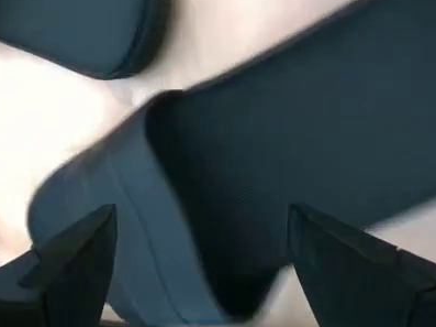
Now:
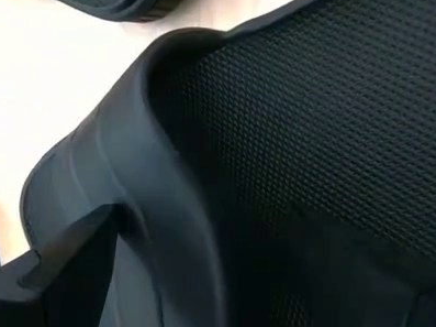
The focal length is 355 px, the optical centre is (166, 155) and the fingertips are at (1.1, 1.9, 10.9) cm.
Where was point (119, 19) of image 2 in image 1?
[108, 78]
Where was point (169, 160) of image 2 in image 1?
[165, 182]
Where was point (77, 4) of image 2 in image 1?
[72, 67]
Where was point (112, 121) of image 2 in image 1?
[119, 150]
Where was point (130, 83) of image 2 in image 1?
[132, 128]
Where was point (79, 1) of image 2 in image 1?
[75, 65]
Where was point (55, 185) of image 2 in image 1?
[66, 201]
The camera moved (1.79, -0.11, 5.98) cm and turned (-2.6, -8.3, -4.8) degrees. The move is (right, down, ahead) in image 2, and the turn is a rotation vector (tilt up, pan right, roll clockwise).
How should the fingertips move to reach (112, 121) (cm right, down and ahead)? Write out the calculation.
In image 1: (119, 150)
Lens distortion: small
Without the rotation = (119, 150) rotated by (2.6, 8.3, 4.8) degrees = (172, 132)
Parallax in x = 172 - 112 = 60 px
Pixels from centre = 172 - 166 = 6 px
Depth = (focal length * move right - pixels from centre * move ahead) / parallax = (355 * 1.79 - 6 * 5.98) / 60 = (635.45 - 35.88) / 60 = 599.57 / 60 = 10.0 cm
Right of the camera = (x - centre x) * depth / focal length = (112 - 166) * 10.0 / 355 = -1.5 cm
Down from the camera = (y - centre y) * depth / focal length = (121 - 155) * 10.0 / 355 = -1.0 cm
From the fingertips = (right, down, depth) - fingertips = (-1.5, -1.0, 10.0) - (1.1, 1.9, 10.9) = (-2.6, -2.9, -0.9) cm
If I closed now, would that point be between the fingertips? no
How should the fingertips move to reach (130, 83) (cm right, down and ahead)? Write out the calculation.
In image 1: (132, 128)
Lens distortion: small
Without the rotation = (132, 128) rotated by (2.6, 8.3, 4.8) degrees = (187, 111)
Parallax in x = 187 - 130 = 57 px
Pixels from centre = 187 - 166 = 21 px
Depth = (focal length * move right - pixels from centre * move ahead) / parallax = (355 * 1.79 - 21 * 5.98) / 57 = (635.45 - 125.58) / 57 = 509.87 / 57 = 8.9 cm
Right of the camera = (x - centre x) * depth / focal length = (130 - 166) * 8.9 / 355 = -0.9 cm
Down from the camera = (y - centre y) * depth / focal length = (83 - 155) * 8.9 / 355 = -1.8 cm
From the fingertips = (right, down, depth) - fingertips = (-0.9, -1.8, 8.9) - (1.1, 1.9, 10.9) = (-2.0, -3.7, -2.0) cm
If I closed now, would that point be between the fingertips? no
